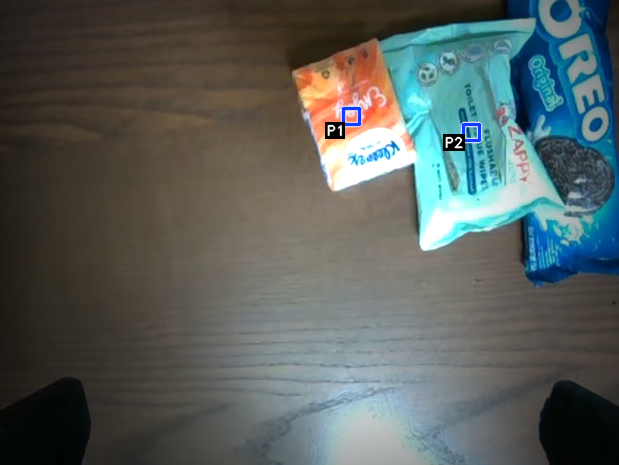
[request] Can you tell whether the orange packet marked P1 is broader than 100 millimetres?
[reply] no
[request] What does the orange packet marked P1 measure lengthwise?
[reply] ~73 millimetres
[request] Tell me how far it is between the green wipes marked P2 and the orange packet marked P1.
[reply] ~67 millimetres
